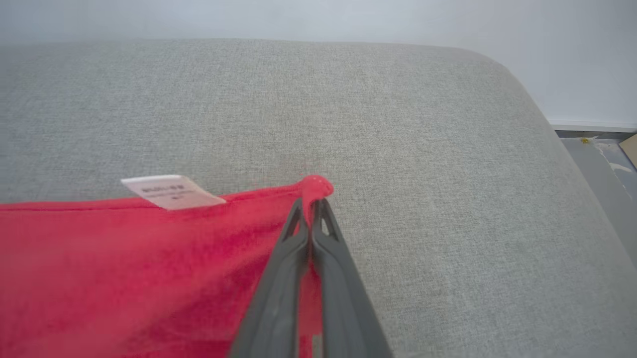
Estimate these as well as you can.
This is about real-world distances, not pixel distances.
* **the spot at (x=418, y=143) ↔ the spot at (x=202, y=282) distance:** 7.2 inches
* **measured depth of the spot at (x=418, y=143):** 7.8 inches
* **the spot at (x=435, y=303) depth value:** 5.7 inches
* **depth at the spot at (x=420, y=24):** 15.4 inches
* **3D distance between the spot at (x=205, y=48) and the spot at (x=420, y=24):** 13.8 inches
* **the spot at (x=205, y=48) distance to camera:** 8.9 inches
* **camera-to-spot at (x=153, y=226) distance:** 5.2 inches
